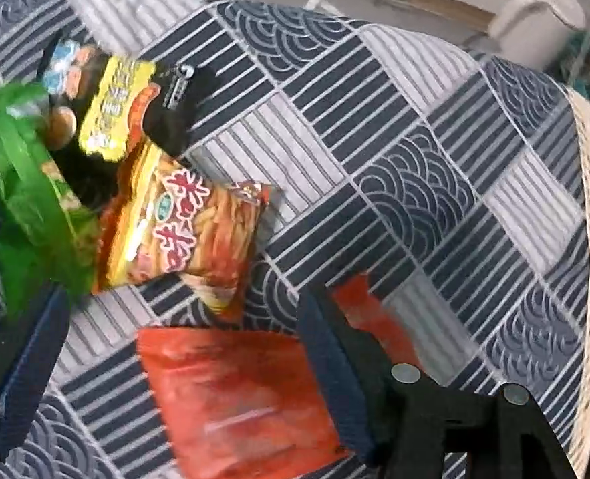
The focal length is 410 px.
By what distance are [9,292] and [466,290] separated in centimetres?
27.4

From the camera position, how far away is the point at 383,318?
0.229 metres

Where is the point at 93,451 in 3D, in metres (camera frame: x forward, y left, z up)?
(0.193, 0.104, -0.125)

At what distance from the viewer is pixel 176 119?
8.72 inches

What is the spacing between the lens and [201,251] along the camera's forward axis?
187mm

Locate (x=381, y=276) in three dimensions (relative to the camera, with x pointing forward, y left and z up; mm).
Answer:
(256, -55, -23)

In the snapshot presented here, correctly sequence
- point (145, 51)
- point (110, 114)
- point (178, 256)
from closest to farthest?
1. point (178, 256)
2. point (110, 114)
3. point (145, 51)

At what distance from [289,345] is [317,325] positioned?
109mm

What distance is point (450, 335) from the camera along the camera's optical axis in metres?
0.256

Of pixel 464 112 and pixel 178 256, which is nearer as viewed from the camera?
pixel 178 256

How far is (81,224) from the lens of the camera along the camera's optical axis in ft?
0.593

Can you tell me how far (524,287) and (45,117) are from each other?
334 mm

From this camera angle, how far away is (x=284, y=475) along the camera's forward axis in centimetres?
20.0

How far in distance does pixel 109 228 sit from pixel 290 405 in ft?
0.423

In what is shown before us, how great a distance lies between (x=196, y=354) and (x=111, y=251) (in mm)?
72

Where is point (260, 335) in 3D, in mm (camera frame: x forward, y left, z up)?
(215, 17, -51)

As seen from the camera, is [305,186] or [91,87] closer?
[91,87]

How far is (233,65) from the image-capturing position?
0.808 ft

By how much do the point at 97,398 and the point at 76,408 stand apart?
0.014m

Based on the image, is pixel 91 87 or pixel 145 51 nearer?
pixel 91 87

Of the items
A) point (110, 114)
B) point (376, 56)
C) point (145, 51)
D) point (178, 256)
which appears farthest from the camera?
point (376, 56)

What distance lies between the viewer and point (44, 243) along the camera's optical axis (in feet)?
0.546

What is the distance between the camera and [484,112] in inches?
11.19
